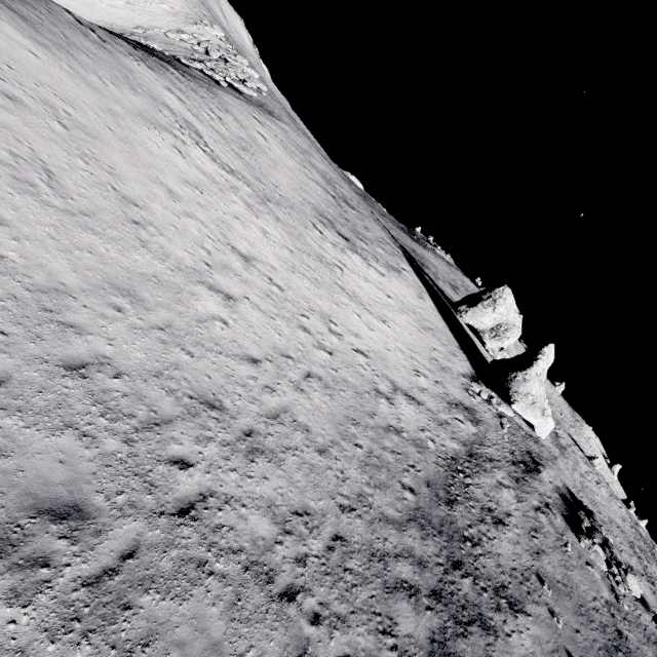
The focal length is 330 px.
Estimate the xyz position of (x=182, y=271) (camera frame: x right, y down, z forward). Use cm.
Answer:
(-527, -205, 1184)

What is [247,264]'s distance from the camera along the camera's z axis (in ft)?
49.5

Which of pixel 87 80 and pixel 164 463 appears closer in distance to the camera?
pixel 164 463

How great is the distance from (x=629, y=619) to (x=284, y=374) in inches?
888

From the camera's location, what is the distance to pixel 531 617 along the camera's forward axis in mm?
13250

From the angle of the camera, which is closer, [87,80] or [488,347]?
[87,80]

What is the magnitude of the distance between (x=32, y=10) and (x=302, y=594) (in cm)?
2238

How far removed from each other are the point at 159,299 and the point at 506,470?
21489mm

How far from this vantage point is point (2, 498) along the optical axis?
5402 millimetres

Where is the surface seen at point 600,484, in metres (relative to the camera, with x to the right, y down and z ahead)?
(27.17, 15.56, 32.88)

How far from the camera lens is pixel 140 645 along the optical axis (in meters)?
5.59

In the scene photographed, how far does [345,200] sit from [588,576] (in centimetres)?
3352

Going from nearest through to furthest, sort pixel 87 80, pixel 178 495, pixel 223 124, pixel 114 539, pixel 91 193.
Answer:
pixel 114 539
pixel 178 495
pixel 91 193
pixel 87 80
pixel 223 124

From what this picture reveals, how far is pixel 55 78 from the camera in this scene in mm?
11695

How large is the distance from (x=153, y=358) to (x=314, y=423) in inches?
241

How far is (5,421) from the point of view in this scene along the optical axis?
5.99m

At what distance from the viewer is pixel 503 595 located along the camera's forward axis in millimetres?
13109

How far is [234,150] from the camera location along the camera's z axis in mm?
20078

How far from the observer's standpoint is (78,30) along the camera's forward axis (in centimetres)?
1459

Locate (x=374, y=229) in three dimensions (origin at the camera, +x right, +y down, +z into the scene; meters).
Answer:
(5.01, -10.86, 36.00)

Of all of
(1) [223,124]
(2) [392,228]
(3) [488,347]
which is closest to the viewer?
(1) [223,124]

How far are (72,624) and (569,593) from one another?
20575 millimetres
